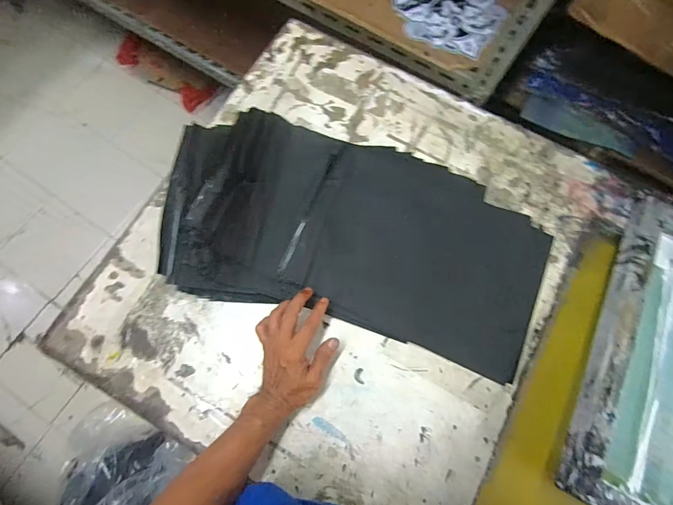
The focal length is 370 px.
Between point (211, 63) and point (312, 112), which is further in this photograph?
point (211, 63)

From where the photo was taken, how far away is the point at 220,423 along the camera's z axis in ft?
1.683

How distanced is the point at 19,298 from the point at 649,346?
5.987ft

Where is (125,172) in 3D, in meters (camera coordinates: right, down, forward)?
(-0.898, -0.339, 1.560)

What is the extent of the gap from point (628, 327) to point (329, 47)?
66.6cm

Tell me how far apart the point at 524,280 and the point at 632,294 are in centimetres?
13.8

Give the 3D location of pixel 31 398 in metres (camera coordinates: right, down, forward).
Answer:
(-1.039, 0.498, 1.252)

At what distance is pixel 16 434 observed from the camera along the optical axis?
121.3 centimetres

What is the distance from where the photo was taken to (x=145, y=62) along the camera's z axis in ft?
5.065

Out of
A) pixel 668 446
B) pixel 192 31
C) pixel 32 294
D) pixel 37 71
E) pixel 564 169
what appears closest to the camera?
pixel 668 446

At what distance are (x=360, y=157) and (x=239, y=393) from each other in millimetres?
417

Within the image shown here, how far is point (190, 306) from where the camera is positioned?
560 mm

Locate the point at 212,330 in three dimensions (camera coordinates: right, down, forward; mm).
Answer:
(-187, 118, 553)

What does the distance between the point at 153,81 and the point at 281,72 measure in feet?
3.796

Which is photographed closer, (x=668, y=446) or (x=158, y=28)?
(x=668, y=446)

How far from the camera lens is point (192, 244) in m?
0.520

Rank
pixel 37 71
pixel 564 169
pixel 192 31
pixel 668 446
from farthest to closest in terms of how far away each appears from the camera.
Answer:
pixel 37 71 → pixel 192 31 → pixel 564 169 → pixel 668 446

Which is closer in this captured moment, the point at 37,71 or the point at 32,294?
the point at 32,294

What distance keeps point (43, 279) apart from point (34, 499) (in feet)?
2.569

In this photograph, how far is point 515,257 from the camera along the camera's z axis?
0.600m

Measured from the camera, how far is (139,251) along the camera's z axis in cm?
57.9

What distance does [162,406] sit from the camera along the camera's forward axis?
51.5cm

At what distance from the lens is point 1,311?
4.271ft
